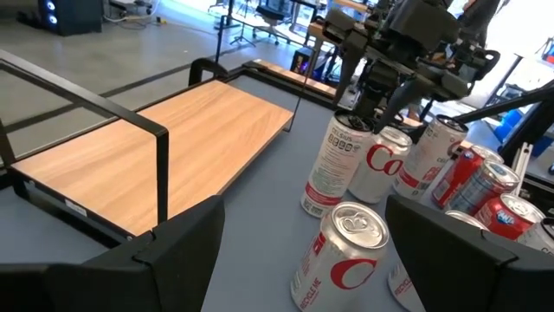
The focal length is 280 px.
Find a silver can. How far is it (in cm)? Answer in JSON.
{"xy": [349, 130], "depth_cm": 35.4}
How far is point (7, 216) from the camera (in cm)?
29.3
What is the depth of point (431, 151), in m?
0.476
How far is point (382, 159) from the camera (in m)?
0.438
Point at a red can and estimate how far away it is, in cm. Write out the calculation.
Pixel: (468, 163)
Edges: (432, 196), (491, 151)
Apparent span = √((491 - 432)² + (196 - 151)²) = 74 px
True span ≈ 13.0 cm
Depth = focal length × true span / apparent span = 280 × 13.0 / 74 = 49.2 cm
